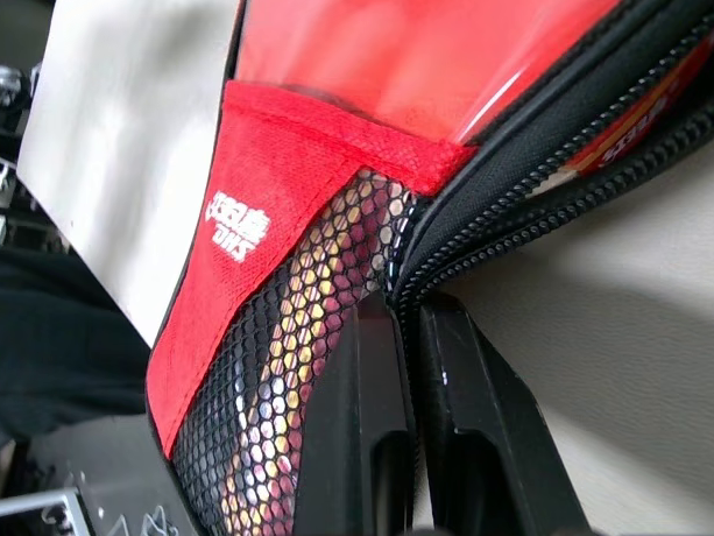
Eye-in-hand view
Tell me which of the surface at <350, 378> and the surface at <535, 322> sits nearer to the lens. Use a full sentence. From the camera's viewpoint, the closer of the surface at <350, 378> and the surface at <535, 322> is the surface at <350, 378>.
Is the surface at <183, 127> or the surface at <711, 40> the nearer one? Use a full sentence. Checking the surface at <183, 127> against the surface at <711, 40>, the one with less depth is the surface at <711, 40>.
Give me the range from the camera to the surface at <386, 324>. (in mm) Use a full sentence. The camera is separated from the surface at <386, 324> by 77 millimetres.
Depth-wise, which is further back, the surface at <589, 279> or the surface at <158, 78>? Use a full sentence. Of the surface at <589, 279> and the surface at <158, 78>, the more remote from the camera is the surface at <158, 78>.
What is the distance between the surface at <711, 40> and the surface at <158, 78>, measured point to point, in mm? Use a full sentence. Taking depth into account, the surface at <711, 40> and the surface at <158, 78> are 282 millimetres apart.
